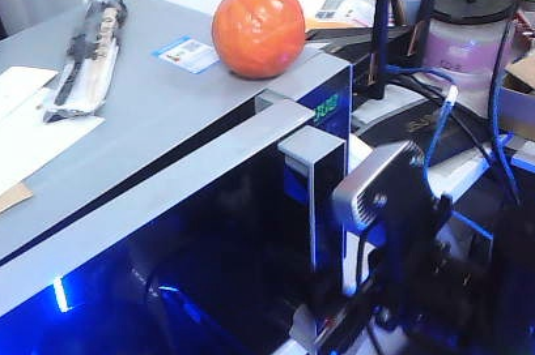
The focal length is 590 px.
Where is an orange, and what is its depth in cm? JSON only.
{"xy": [258, 30], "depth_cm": 45.0}
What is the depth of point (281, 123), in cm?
43.7
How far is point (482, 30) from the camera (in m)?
0.880
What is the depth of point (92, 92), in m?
0.492
